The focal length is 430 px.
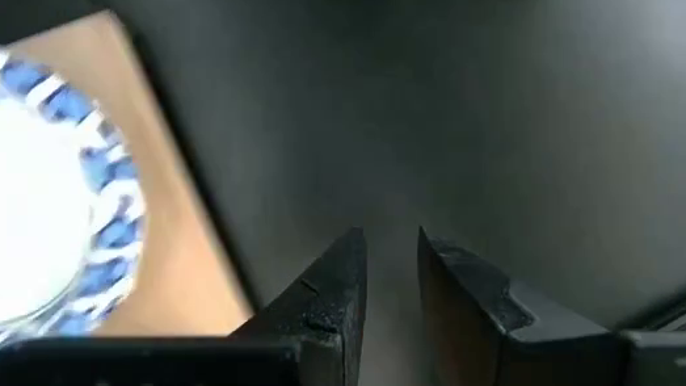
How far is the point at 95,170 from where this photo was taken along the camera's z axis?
224 millimetres

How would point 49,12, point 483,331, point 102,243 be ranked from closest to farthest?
point 483,331 < point 102,243 < point 49,12

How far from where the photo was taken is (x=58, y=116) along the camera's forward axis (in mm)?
221

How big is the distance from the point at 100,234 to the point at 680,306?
0.464m

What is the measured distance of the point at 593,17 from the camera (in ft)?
1.205

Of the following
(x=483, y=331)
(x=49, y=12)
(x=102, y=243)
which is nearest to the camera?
(x=483, y=331)

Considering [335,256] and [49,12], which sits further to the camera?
[49,12]

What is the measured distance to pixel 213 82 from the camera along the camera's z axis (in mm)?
341

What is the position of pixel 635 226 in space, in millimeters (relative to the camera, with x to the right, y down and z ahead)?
(264, 30, 372)

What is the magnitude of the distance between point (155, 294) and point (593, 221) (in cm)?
35.9

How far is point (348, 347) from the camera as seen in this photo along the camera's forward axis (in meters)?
0.072

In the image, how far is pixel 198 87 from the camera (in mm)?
340

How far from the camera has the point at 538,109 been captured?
36.3 centimetres

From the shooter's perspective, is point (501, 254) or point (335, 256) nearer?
point (335, 256)

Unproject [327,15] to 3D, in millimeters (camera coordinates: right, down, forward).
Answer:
(-13, -147, 347)

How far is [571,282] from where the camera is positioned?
367 mm

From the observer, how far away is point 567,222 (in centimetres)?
36.7

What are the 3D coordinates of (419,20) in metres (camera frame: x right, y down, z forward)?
(0.065, -0.146, 0.353)

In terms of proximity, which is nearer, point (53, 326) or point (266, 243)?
point (53, 326)

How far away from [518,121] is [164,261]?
30.2 cm

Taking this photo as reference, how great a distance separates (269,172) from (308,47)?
10.6 cm

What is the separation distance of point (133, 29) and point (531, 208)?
0.358 metres

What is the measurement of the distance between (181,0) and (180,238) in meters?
0.188
